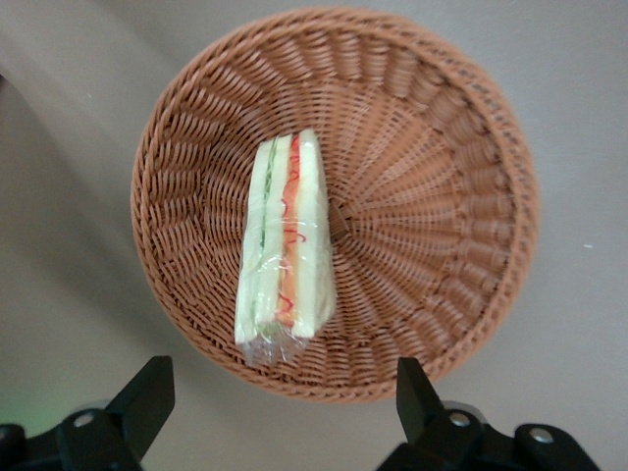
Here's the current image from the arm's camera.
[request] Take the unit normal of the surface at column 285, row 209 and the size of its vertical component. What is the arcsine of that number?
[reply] 47 degrees.
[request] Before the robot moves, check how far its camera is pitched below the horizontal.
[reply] 71 degrees.
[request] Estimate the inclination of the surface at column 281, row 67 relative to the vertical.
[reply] 28 degrees.
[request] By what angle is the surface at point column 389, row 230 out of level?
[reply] 2 degrees.
